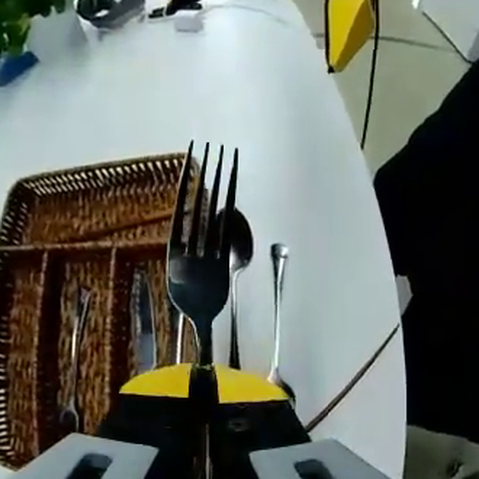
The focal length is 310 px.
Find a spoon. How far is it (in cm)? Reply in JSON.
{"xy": [280, 253], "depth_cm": 30.9}
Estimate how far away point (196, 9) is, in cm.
54.3
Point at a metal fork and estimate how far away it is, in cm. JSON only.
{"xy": [196, 264], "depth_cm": 13.1}
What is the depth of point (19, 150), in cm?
44.4
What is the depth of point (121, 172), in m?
0.34
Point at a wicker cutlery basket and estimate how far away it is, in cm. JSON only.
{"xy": [83, 225], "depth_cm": 34.8}
